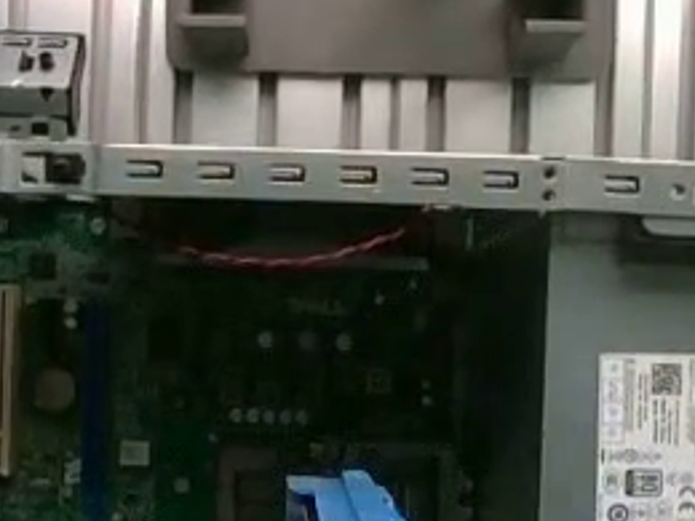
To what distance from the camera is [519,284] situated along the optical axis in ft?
1.263

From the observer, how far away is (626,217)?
34.0 cm

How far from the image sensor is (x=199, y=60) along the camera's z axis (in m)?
0.498

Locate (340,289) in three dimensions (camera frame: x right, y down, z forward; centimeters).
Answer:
(-0.3, 1.4, 48.1)

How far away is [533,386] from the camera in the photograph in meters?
0.358

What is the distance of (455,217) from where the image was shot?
1.571 ft

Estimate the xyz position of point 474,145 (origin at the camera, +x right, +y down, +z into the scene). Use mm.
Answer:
(59, -53, 508)

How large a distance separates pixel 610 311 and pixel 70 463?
10.11 inches

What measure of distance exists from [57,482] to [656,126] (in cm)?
32.5

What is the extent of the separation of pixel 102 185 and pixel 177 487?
0.191 meters

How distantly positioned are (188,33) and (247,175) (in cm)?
16.2

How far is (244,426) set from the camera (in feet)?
1.558

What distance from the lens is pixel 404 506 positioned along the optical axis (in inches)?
18.42

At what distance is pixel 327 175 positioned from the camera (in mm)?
329

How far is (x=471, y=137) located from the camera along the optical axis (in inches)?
20.01

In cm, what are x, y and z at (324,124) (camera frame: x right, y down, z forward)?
(-1.1, -6.3, 50.5)

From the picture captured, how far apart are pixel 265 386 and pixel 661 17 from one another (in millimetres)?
255
